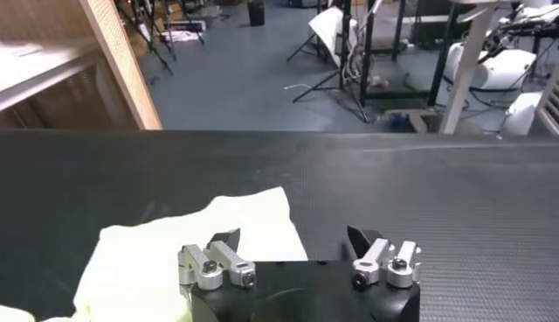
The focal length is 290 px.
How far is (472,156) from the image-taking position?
296 mm

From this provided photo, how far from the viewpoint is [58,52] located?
2.741 ft

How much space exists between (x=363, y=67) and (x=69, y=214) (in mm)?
1968

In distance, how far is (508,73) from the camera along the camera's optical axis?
6.506 feet

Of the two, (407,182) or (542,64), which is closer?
(407,182)

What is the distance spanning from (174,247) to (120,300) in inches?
2.03

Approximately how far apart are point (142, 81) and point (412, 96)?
6.100 feet

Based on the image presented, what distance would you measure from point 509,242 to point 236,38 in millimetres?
4328

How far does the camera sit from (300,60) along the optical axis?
3085 millimetres

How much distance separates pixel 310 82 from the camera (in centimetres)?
257.2

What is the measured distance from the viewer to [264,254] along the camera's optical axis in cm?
22.2

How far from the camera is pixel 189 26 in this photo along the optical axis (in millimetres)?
4422

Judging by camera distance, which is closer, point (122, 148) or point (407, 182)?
point (407, 182)

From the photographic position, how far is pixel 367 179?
0.922 ft

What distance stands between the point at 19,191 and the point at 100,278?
18.4 centimetres

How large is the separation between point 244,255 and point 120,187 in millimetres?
166

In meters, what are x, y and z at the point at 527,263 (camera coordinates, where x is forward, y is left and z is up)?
(0.200, -0.173, -0.069)

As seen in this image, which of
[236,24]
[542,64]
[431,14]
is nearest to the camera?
[542,64]

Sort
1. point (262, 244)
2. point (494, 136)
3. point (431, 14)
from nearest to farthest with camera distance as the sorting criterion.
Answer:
1. point (262, 244)
2. point (494, 136)
3. point (431, 14)

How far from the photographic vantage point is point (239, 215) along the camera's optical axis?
0.830 ft

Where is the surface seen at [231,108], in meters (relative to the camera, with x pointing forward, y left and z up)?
(2.289, 0.397, 0.451)

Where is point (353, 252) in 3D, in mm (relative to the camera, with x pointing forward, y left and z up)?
(219, -55, -66)

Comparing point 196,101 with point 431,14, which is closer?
point 196,101
